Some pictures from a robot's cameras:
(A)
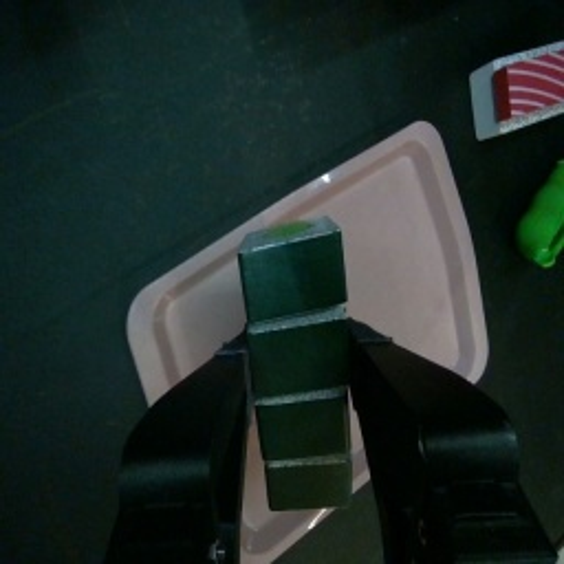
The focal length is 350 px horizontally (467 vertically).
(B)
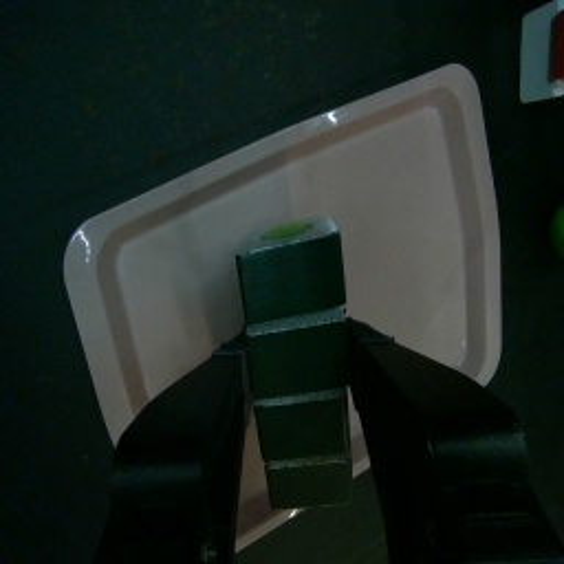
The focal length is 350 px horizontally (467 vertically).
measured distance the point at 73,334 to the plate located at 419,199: 18.1 centimeters
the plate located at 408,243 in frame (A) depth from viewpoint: 23.7 centimeters
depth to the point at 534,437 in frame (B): 25.2 centimeters
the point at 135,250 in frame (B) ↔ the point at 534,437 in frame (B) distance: 28.6 centimeters
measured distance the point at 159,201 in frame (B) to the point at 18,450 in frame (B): 10.8 centimeters
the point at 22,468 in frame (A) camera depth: 18.0 centimeters
